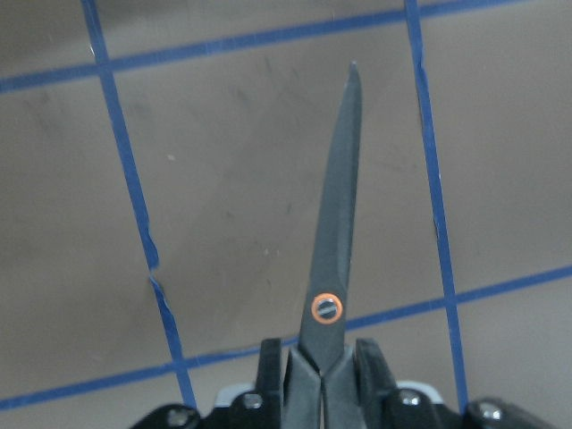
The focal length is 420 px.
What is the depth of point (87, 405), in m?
0.346
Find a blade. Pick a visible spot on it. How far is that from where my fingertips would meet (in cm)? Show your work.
Where the fingertips would meet: pixel (318, 364), depth ≈ 16.0 cm
Blade: pixel (320, 344), depth ≈ 14.5 cm
Forward = object depth - fingertip depth = 14.5 - 16.0 = -1.5 cm
Right of the fingertips ≈ 0.0 cm
Down from the fingertips ≈ -1.2 cm
Straight-line distance = √(forward² + right² + down²) = √((-1.5)² + 0.0² + (-1.2)²) = 1.9 cm
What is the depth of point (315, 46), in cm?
32.6
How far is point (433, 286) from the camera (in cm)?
36.9
